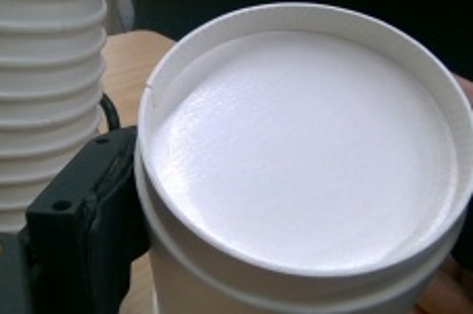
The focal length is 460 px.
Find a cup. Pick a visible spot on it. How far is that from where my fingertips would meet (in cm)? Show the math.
Where the fingertips would meet: at (285, 181), depth: about 11.4 cm
Cup: at (306, 155), depth: about 8.9 cm
Ahead = object depth - fingertip depth = 8.9 - 11.4 = -2.5 cm
Right of the fingertips: about 0.2 cm
Down from the fingertips: about -0.6 cm
Total distance = sqrt(ahead^2 + right^2 + down^2) = sqrt((-2.5)^2 + 0.2^2 + (-0.6)^2) = 2.6 cm
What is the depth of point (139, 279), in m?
0.306
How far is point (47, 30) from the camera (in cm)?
17.5
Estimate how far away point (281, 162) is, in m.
0.088
